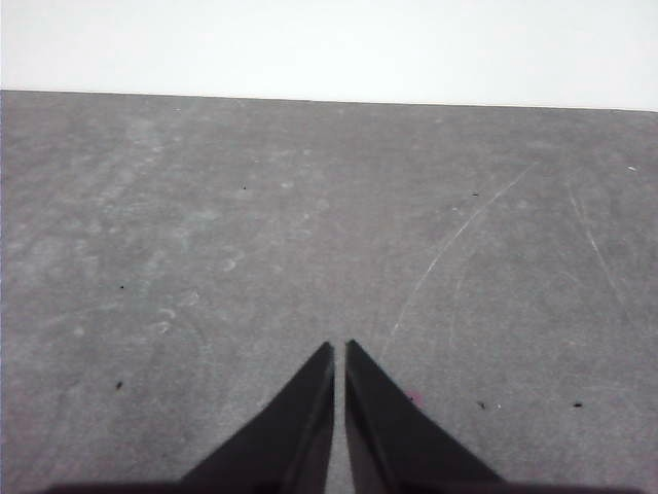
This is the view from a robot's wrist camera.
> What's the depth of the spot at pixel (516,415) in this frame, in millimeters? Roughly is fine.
Roughly 248 millimetres
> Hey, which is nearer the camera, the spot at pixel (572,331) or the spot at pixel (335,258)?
The spot at pixel (572,331)
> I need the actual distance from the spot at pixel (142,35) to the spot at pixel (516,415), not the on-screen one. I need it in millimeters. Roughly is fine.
Roughly 646 millimetres
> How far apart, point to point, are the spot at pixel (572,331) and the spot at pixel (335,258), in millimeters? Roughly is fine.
Roughly 170 millimetres
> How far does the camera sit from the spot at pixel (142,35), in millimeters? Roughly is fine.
Roughly 631 millimetres
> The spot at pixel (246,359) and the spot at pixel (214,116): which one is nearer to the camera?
The spot at pixel (246,359)
